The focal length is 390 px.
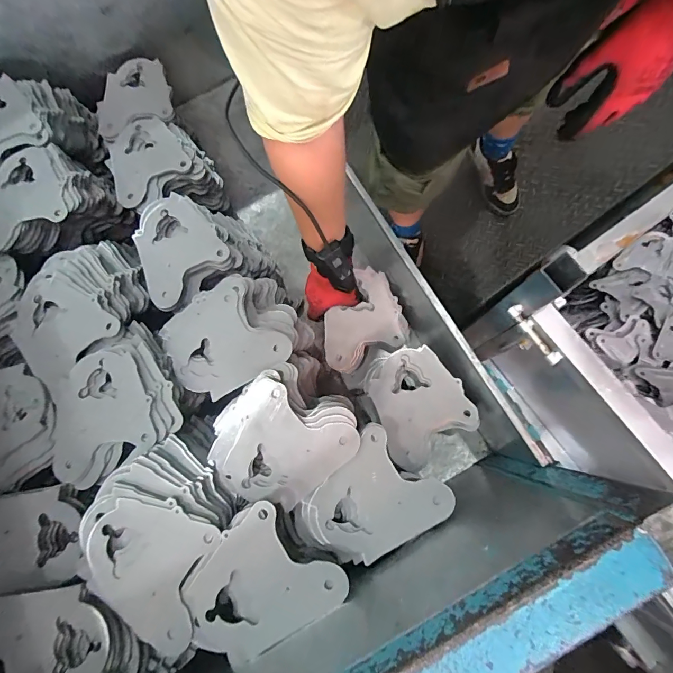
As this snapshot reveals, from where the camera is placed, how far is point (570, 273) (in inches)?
17.52

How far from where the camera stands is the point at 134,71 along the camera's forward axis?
0.77m

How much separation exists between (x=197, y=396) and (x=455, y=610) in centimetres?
41.4

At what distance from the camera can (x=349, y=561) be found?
0.47 m

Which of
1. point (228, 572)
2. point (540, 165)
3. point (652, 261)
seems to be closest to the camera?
point (228, 572)

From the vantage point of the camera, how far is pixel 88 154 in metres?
0.71

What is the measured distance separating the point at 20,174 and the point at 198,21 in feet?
1.49

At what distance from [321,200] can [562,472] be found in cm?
40.3

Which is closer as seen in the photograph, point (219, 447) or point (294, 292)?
point (219, 447)

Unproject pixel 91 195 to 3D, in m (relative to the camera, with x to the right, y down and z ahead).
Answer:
(-0.386, -0.222, 0.615)

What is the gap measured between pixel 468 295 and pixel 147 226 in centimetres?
81.1

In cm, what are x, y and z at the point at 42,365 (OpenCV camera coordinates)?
(-40.0, 4.0, 53.1)

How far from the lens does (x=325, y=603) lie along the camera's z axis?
16.33 inches

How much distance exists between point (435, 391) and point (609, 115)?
385mm

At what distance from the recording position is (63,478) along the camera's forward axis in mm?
501

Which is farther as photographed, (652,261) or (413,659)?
(652,261)

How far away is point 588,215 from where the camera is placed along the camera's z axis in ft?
3.89

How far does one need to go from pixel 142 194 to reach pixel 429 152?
0.49 m

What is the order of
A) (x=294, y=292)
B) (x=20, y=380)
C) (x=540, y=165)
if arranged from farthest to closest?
1. (x=540, y=165)
2. (x=294, y=292)
3. (x=20, y=380)

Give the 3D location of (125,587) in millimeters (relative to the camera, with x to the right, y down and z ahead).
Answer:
(-237, 282, 439)

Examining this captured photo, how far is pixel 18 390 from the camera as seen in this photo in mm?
547

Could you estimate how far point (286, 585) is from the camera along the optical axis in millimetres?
424

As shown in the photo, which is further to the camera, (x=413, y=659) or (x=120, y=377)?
(x=120, y=377)
